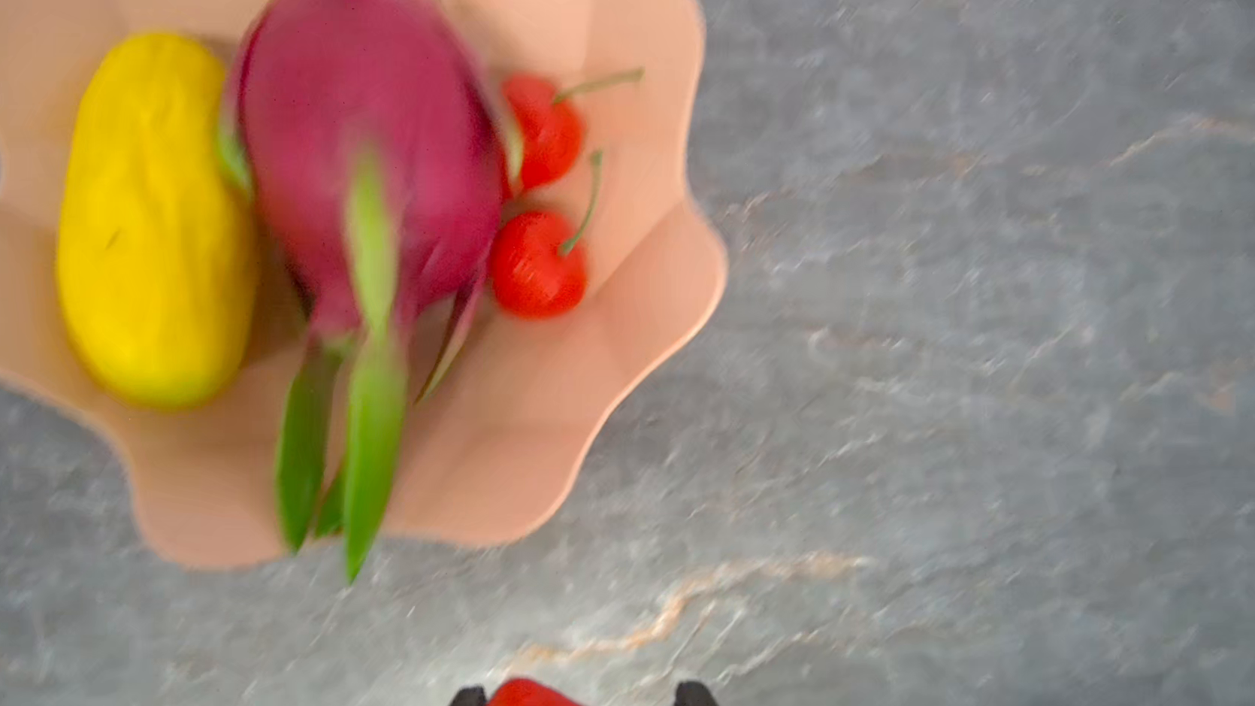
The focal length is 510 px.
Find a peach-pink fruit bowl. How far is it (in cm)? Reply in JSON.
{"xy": [511, 453], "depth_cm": 18.3}
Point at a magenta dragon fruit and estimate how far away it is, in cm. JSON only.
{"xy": [370, 141], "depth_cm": 13.7}
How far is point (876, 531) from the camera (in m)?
0.243
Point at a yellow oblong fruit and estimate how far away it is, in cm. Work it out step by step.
Location: (152, 219)
Opposite edges: (146, 406), (177, 34)
Size in pixels = √((177 - 146)² + (406 - 34)²) = 373 px
Physical size ≈ 11.7 cm
Depth = focal length × physical size / size in pixels = 510 × 11.7 / 373 = 16.0 cm
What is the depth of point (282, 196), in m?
0.150
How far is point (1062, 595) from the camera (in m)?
0.250
